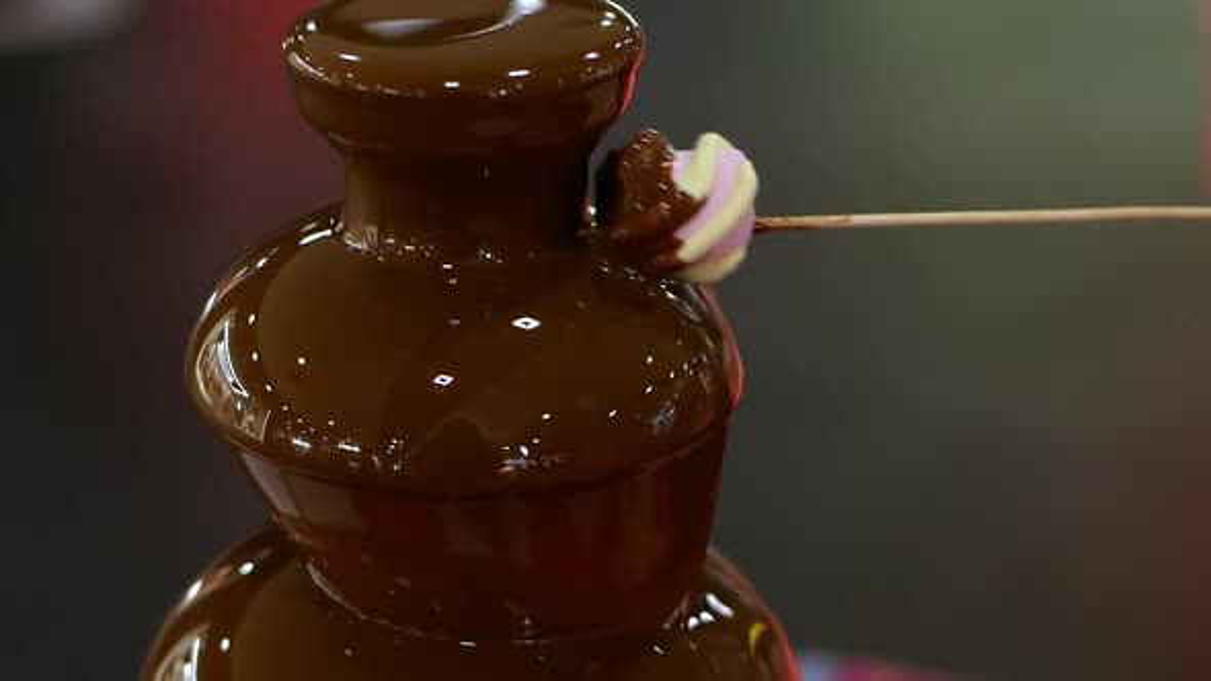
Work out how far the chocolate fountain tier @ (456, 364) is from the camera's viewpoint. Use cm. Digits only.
51.2
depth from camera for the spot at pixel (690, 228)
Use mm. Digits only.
535
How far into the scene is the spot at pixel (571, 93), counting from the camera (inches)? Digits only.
20.1
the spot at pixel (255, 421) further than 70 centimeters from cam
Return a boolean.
False
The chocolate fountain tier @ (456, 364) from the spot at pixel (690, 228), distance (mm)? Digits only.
65
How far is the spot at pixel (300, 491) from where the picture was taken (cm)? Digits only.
52.7
